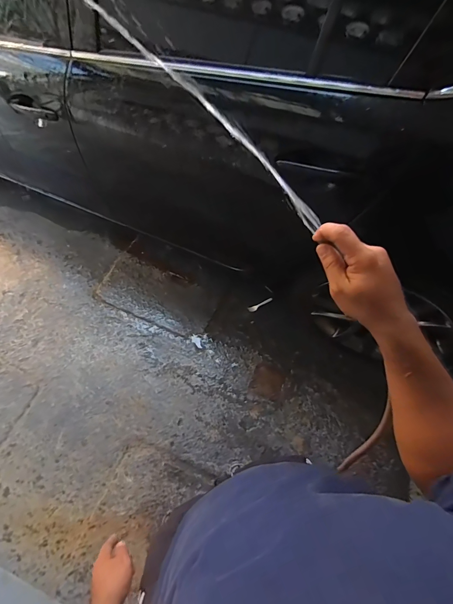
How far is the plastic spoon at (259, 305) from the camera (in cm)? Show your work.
Edge pixels: (248, 310), (272, 300)
Real size parallel to the image plane ≈ 13.2 cm
Apparent size = sqrt((272 - 248)^2 + (310 - 300)^2) = 26 px
Focal length ≈ 330 px
Depth = focal length * real size / apparent size = 330 * 13.2 / 26 = 167.5 cm
